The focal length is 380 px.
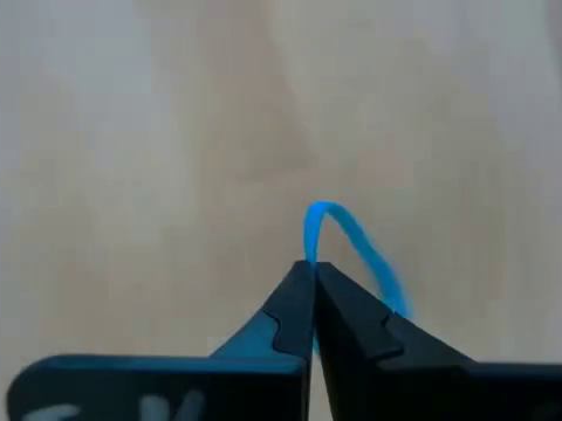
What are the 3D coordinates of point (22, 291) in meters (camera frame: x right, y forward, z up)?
(-0.098, 0.138, -0.031)

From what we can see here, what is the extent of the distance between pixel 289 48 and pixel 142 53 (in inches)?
2.10

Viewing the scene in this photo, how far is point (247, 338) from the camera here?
63 millimetres

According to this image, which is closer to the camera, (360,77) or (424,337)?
(424,337)

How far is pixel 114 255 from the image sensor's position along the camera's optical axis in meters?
0.137

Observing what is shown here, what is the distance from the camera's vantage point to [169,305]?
138 mm

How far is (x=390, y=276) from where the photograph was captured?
13.6cm

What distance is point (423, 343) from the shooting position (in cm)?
6.3

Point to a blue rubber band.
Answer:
(358, 248)

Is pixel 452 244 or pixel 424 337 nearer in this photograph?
pixel 424 337

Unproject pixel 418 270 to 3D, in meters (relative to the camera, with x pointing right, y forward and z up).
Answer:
(0.049, 0.136, -0.021)

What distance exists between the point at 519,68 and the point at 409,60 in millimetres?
38

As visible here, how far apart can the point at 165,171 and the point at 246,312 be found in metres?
0.059

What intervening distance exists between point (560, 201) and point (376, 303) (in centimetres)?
9.8

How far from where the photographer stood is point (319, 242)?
0.447 feet

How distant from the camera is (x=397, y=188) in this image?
13.5cm

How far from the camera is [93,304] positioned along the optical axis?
0.138m
